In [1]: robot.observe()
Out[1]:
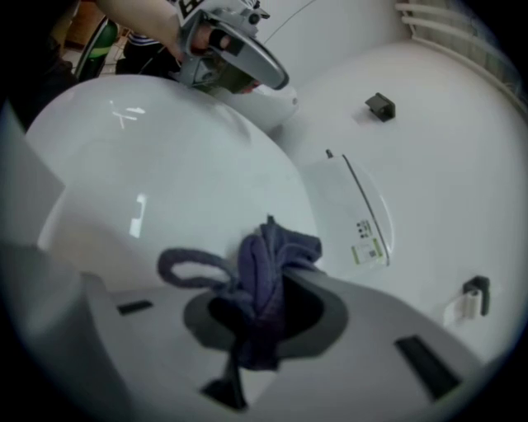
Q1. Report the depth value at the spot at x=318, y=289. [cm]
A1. 6.0

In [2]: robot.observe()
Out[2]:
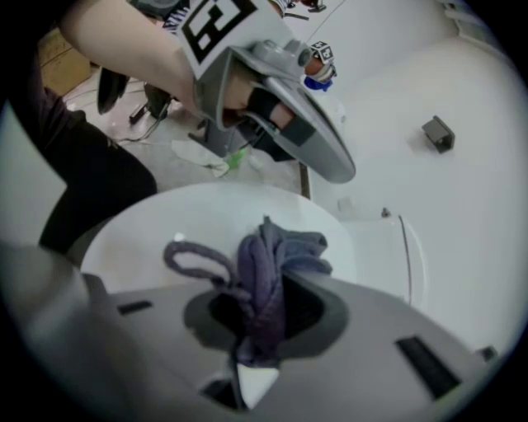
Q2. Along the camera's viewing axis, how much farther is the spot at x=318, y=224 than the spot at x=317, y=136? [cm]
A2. 14.1

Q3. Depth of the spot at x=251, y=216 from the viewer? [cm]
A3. 14.4

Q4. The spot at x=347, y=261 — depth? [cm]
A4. 24.8

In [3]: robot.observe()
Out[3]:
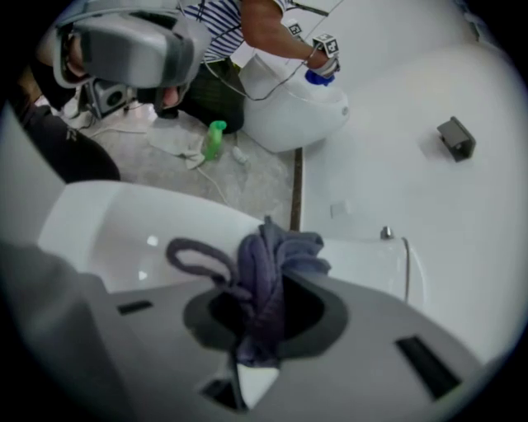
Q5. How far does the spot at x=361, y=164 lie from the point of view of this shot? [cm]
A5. 61.9

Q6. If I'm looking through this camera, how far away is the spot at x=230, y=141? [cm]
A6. 68.8

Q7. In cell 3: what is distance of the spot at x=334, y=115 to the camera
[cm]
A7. 53.4

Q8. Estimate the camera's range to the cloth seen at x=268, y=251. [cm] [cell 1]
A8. 9.9

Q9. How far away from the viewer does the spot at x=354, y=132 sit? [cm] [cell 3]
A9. 72.8

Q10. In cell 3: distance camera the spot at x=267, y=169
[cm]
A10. 84.5

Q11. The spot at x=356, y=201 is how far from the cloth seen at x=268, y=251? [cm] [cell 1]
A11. 33.7

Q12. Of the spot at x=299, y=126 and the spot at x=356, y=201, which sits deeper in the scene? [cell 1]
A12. spot at x=299, y=126

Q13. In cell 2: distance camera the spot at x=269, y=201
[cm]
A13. 16.5

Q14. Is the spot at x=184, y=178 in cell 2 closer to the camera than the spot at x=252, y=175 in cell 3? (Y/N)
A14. Y

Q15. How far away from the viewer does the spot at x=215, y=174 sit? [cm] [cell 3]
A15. 59.6

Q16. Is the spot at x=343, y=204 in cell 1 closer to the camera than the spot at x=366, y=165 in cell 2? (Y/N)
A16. Y

